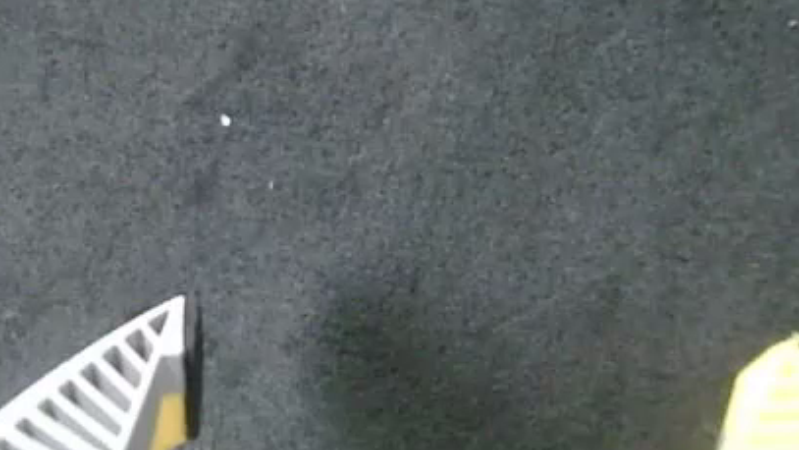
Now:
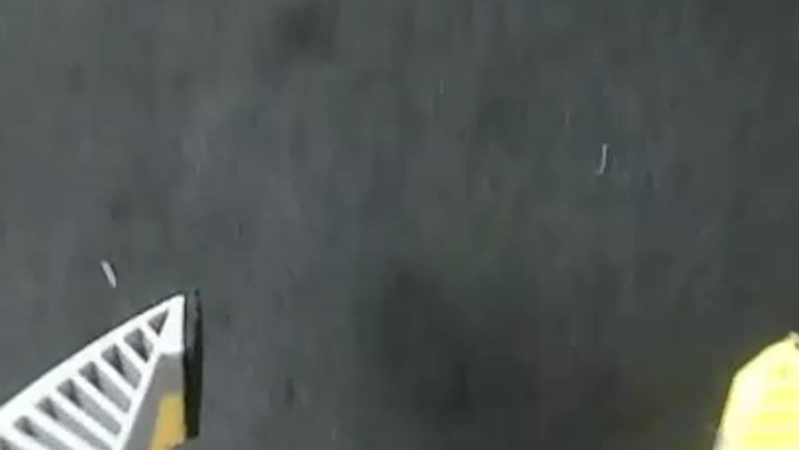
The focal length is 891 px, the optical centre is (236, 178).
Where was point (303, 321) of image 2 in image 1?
[440, 207]
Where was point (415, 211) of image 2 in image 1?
[591, 107]
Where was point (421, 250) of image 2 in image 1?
[590, 151]
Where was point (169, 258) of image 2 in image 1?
[296, 115]
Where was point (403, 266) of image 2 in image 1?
[567, 165]
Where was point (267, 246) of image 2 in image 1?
[411, 120]
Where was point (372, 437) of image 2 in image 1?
[500, 342]
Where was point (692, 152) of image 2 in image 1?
out of view
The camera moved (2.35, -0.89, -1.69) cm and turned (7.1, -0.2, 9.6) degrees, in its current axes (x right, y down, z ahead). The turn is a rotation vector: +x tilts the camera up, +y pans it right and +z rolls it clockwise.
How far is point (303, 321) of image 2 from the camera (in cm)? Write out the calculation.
In image 1: (440, 207)
Lens distortion: small
Without the rotation = (440, 207) rotated by (-7.1, 0.2, -9.6) degrees = (456, 283)
Disparity in x = 456 - 303 = 153 px
Pixels from centre = 456 - 236 = 220 px
Depth = (focal length * move right - pixels from centre * move ahead) / disparity = (891 * 2.35 - 220 * (-1.69)) / 153 = (2093.85 - (-371.8)) / 153 = 2465.65 / 153 = 16.1 cm
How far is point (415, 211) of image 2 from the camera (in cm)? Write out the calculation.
In image 1: (591, 107)
Lens distortion: small
Without the rotation = (591, 107) rotated by (-7.1, 0.2, -9.6) degrees = (585, 159)
Disparity in x = 585 - 415 = 170 px
Pixels from centre = 585 - 236 = 349 px
Depth = (focal length * move right - pixels from centre * move ahead) / disparity = (891 * 2.35 - 349 * (-1.69)) / 170 = (2093.85 - (-589.81)) / 170 = 2683.66 / 170 = 15.8 cm
